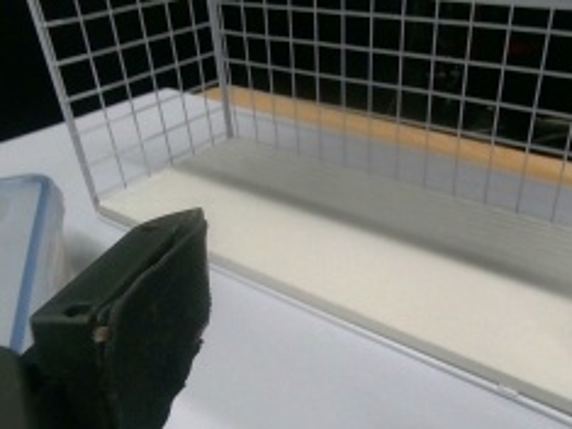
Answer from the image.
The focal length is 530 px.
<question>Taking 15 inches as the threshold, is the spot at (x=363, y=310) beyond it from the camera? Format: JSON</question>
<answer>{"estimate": false}</answer>
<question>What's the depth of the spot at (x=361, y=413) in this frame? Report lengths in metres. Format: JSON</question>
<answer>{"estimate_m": 0.257}</answer>
